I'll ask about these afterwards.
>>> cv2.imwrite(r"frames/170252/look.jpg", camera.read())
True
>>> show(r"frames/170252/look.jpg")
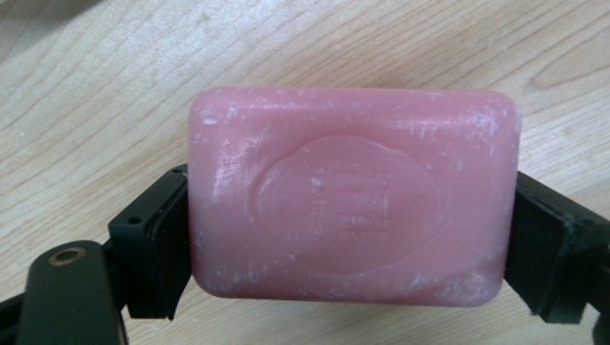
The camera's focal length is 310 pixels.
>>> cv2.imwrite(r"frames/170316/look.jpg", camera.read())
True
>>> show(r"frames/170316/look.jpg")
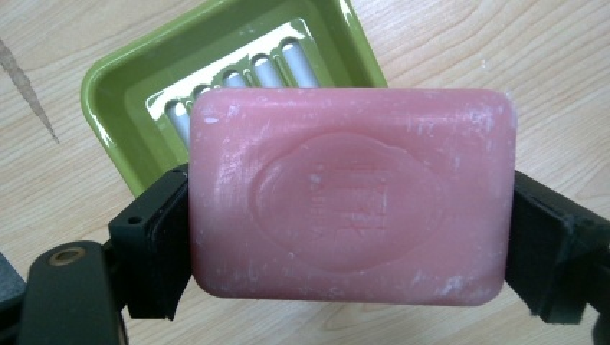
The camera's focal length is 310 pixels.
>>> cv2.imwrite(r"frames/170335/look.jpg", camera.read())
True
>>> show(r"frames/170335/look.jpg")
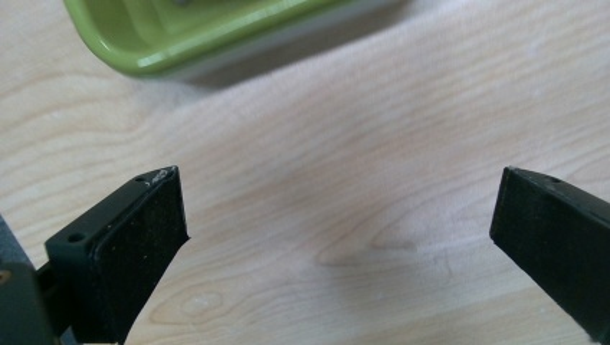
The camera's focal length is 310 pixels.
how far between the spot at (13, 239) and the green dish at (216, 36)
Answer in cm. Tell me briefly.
About 16.5cm.
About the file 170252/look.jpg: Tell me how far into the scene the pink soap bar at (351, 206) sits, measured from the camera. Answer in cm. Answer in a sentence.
It's roughly 7.0cm from the lens.
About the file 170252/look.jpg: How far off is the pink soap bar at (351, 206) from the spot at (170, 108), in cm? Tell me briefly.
Best guess: 7.6cm.
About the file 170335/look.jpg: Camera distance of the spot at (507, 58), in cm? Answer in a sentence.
The depth is 12.5cm.
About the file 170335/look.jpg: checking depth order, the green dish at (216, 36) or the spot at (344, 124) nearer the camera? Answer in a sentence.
That's the green dish at (216, 36).
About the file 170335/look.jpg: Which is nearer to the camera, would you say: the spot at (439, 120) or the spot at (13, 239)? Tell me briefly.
The spot at (439, 120).
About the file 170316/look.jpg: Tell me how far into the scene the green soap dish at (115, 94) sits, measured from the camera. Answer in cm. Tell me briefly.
About 14.8cm.
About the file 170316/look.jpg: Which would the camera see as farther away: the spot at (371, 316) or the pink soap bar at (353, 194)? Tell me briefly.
The spot at (371, 316).
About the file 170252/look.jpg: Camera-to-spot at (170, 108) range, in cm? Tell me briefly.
About 10.9cm.
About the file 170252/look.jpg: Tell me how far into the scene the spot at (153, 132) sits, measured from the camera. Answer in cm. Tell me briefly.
Around 11.2cm.
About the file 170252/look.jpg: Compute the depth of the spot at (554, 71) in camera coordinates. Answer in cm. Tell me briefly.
Depth: 10.5cm.
